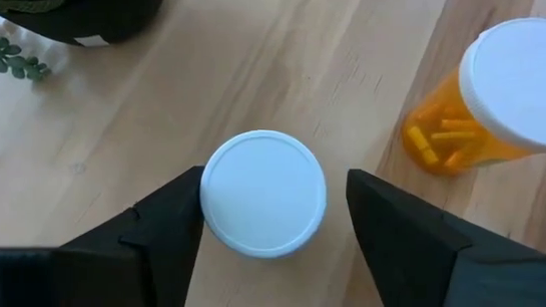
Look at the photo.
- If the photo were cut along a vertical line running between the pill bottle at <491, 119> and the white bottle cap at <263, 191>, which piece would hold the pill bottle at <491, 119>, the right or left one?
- right
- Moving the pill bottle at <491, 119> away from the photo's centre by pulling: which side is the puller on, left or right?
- right
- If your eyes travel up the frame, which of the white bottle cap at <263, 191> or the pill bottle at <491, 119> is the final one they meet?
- the pill bottle
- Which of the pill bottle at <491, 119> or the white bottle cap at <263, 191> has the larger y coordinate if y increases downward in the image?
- the white bottle cap
